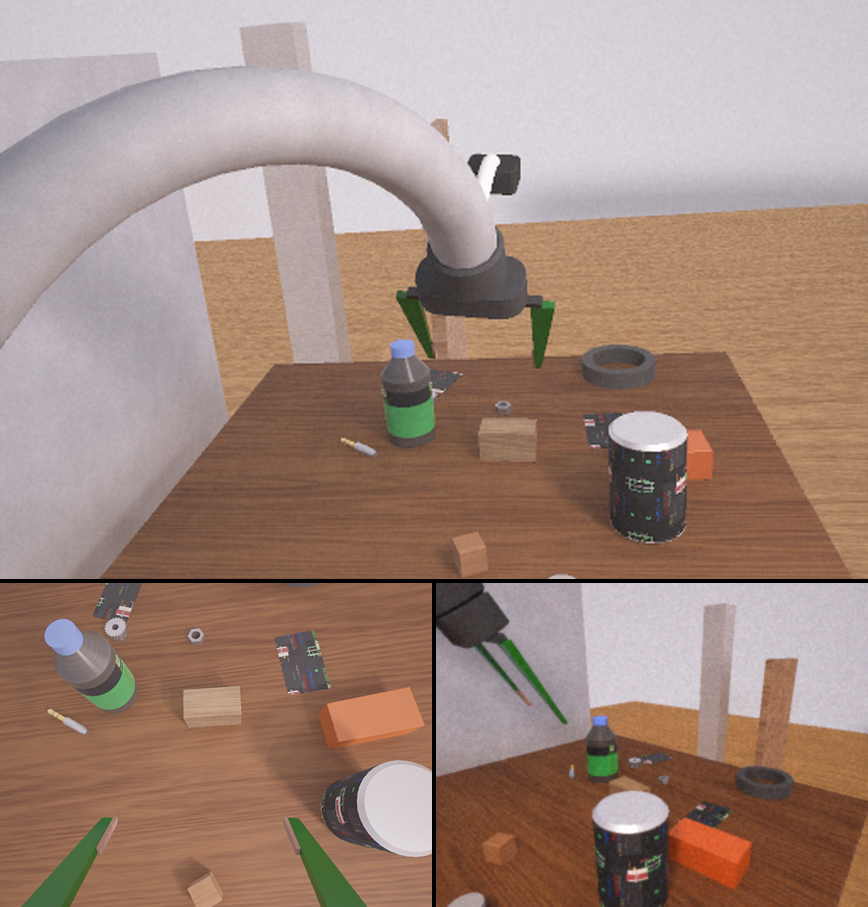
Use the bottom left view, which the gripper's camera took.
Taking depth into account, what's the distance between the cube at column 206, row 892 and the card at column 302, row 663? It comes to 0.297 m.
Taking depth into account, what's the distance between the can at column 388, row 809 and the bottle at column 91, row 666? It comes to 0.294 m.
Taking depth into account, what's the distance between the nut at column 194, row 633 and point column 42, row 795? It comes to 0.289 m.
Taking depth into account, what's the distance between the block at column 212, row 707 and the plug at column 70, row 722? It comes to 0.188 m.
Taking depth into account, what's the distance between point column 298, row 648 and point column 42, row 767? It comes to 0.368 m.
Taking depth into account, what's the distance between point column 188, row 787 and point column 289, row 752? It comes to 0.128 m.
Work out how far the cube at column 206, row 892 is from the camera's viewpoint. Depth: 0.300 m.
